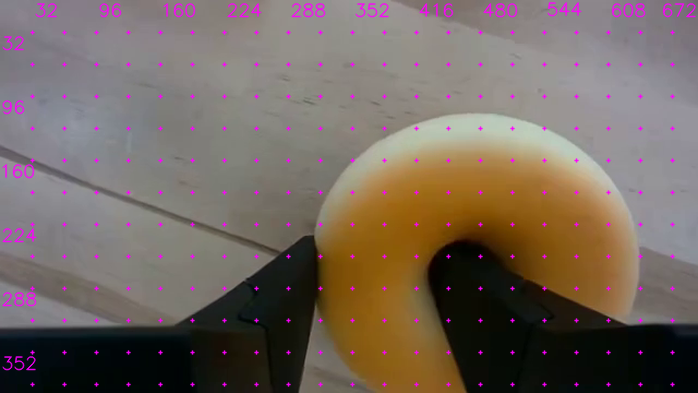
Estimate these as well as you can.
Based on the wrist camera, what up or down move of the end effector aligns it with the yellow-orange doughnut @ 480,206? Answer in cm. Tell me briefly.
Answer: Roughly 2.1 centimeters up.
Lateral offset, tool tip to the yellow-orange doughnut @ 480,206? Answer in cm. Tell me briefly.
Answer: 2.3 centimeters right to line up with the yellow-orange doughnut @ 480,206.
